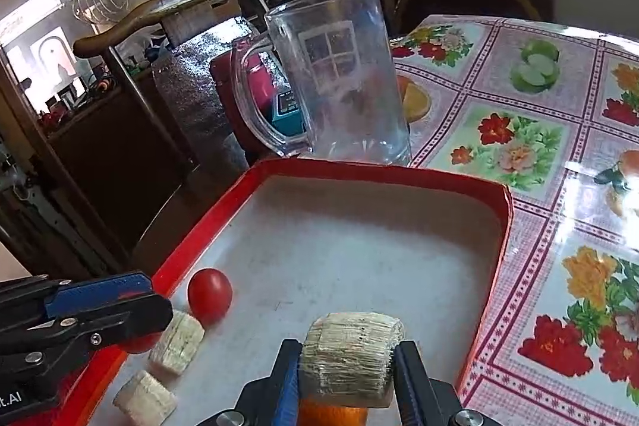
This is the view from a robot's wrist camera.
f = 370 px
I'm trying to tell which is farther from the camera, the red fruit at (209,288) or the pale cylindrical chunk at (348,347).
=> the red fruit
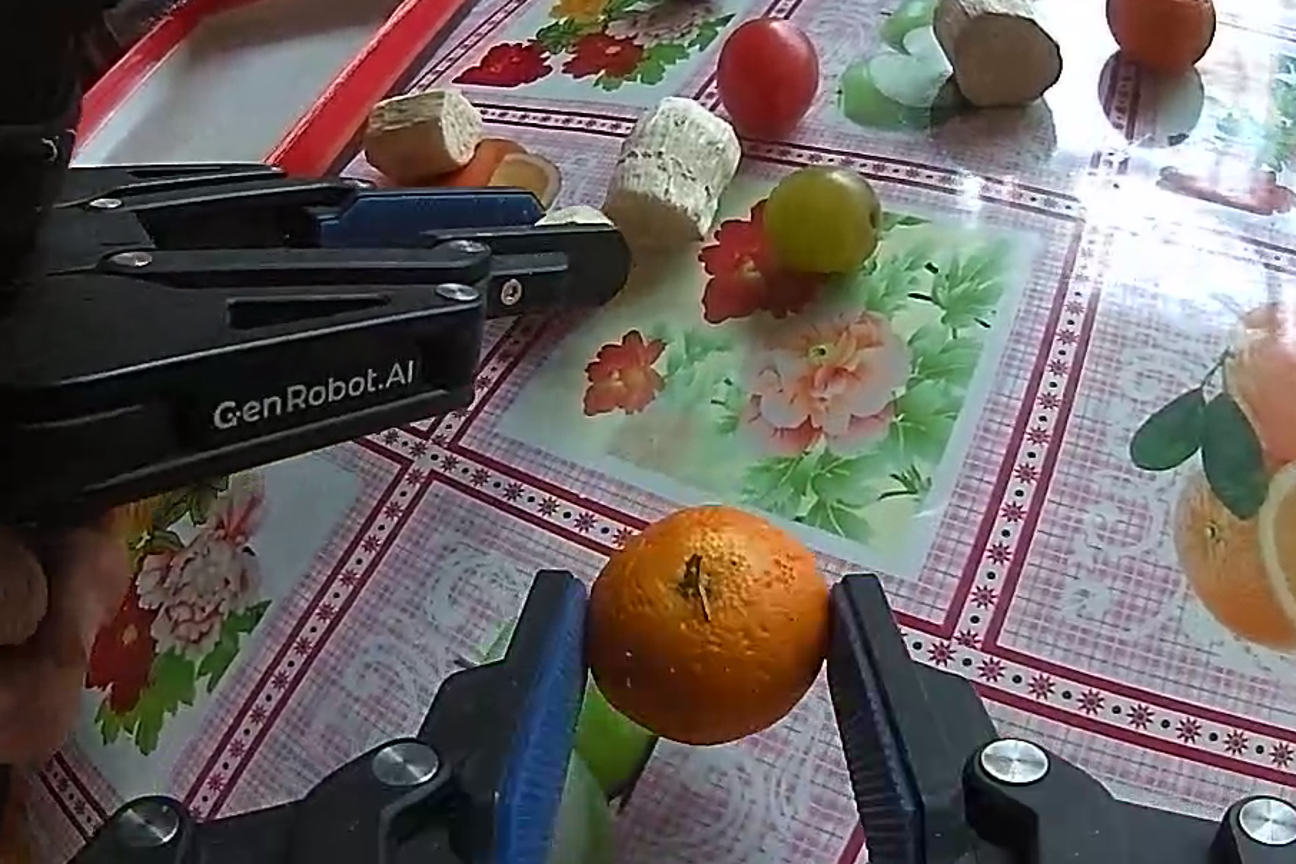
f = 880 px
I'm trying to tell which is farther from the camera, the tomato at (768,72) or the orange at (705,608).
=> the tomato
